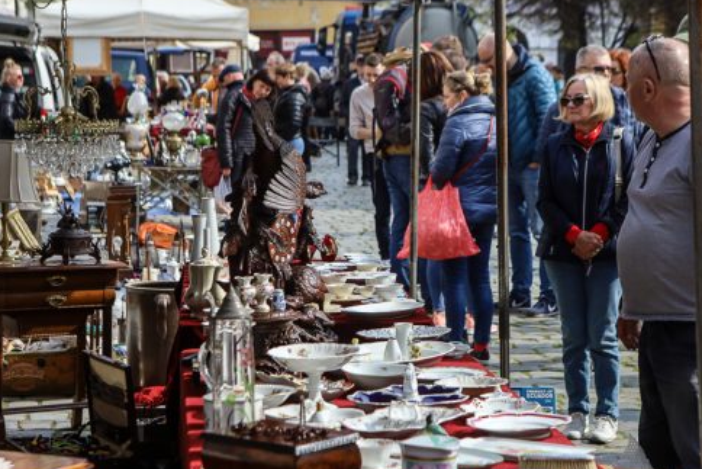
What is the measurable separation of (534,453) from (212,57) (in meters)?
33.1

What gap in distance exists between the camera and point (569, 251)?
253 inches

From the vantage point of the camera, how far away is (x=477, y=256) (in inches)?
338

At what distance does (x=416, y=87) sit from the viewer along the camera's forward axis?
8210mm

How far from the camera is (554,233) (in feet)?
21.2

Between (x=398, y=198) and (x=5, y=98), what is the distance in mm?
7164

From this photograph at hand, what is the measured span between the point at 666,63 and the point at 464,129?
13.6 feet

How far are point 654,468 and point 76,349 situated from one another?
3.72 metres

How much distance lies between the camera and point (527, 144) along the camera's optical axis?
9.90 meters

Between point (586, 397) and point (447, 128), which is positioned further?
point (447, 128)

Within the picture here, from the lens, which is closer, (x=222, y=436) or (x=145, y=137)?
(x=222, y=436)

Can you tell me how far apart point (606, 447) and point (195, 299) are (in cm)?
223

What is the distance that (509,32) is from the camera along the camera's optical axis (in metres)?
21.3

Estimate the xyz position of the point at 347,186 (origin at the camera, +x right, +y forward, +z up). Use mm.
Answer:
(-56, 21881, 749)

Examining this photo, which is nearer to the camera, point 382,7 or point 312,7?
point 382,7

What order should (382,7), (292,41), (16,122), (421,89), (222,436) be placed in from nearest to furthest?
1. (222,436)
2. (16,122)
3. (421,89)
4. (382,7)
5. (292,41)

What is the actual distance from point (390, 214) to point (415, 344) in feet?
22.5

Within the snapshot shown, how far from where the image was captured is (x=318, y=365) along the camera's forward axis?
13.8 feet

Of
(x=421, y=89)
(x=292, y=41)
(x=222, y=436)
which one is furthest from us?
(x=292, y=41)

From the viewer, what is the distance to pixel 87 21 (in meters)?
19.1

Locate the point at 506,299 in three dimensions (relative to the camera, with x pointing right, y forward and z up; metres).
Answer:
(0.67, 6.02, -0.28)

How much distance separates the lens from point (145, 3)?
19660 millimetres

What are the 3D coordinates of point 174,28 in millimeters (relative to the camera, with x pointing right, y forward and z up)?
(-2441, 19456, 2854)
